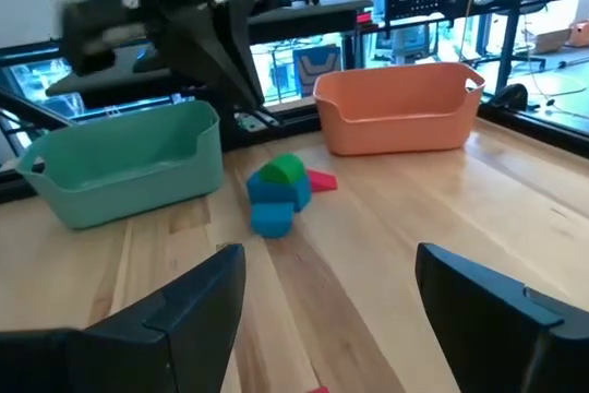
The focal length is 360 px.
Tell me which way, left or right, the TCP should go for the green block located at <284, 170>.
Pretty sure it's left.

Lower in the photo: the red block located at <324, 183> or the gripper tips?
In the photo, the gripper tips appear lower than the red block located at <324, 183>.

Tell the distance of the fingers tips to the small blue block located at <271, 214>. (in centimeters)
22.4 cm, roughly.

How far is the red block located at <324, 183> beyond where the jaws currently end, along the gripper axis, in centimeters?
Approx. 27.7 cm.

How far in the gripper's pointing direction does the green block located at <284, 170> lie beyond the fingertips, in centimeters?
23.5 cm or so.

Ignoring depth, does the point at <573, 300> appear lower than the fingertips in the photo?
Yes.

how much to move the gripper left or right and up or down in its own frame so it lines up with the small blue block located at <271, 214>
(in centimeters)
The gripper should go 3.9 cm to the left and 7.5 cm down.

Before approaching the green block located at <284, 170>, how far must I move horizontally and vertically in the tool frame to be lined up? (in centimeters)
In the tool frame, pointing the fingers straight at the green block located at <284, 170> calls for a shift of 2.8 cm to the left and 4.1 cm down.

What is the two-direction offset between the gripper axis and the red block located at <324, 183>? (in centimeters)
To line the gripper up with the red block located at <324, 183> in its own frame, it should move 1.4 cm to the right and 6.9 cm down.

